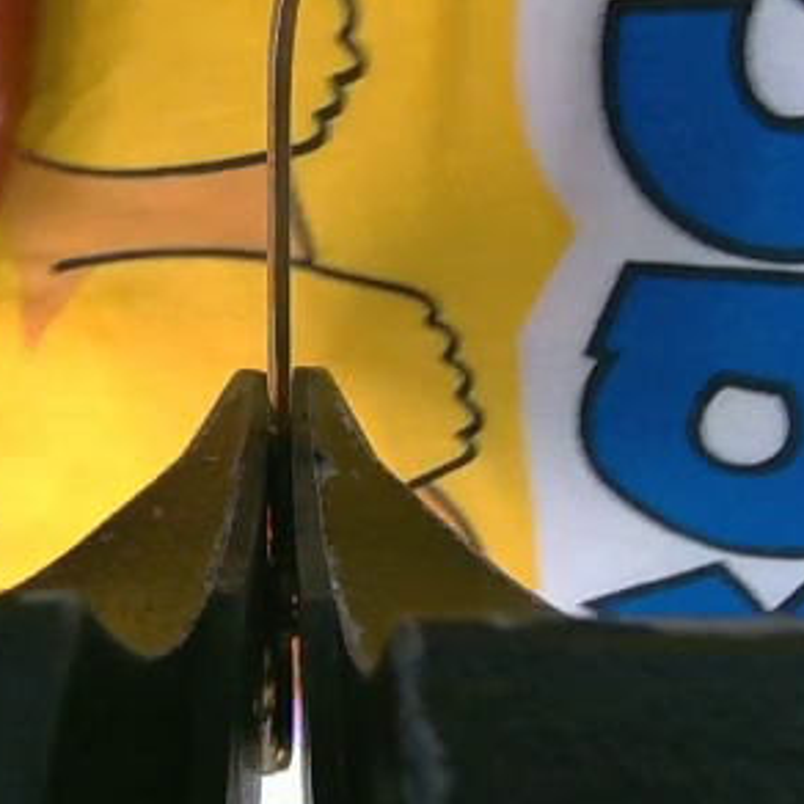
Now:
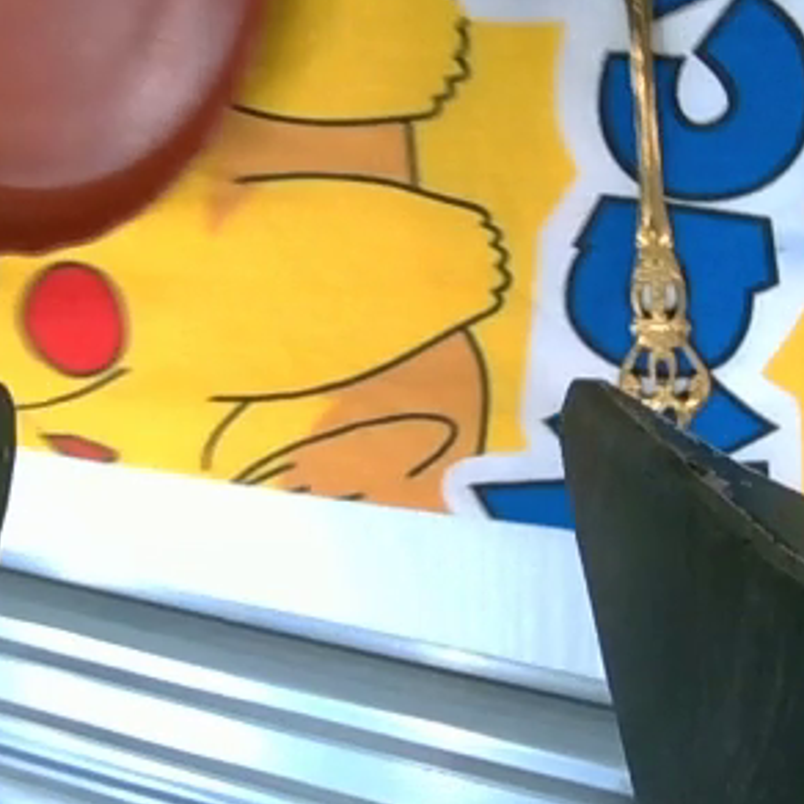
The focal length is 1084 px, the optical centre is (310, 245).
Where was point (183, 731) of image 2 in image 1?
out of view
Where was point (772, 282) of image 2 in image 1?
out of view
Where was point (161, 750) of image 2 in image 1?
out of view
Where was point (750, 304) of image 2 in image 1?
out of view
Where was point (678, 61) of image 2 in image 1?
[746, 3]
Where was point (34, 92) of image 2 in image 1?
out of view
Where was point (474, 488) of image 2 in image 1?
hidden
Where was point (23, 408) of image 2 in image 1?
out of view
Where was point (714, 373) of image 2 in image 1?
out of view
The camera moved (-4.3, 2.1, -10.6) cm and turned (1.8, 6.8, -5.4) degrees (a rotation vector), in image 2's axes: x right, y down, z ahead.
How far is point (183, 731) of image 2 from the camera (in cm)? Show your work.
Match in image 1: out of view, so can't triangulate
Estimated depth ≈ 36.5 cm
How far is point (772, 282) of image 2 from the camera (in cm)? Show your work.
Match in image 1: out of view, so can't triangulate
Estimated depth ≈ 23.9 cm
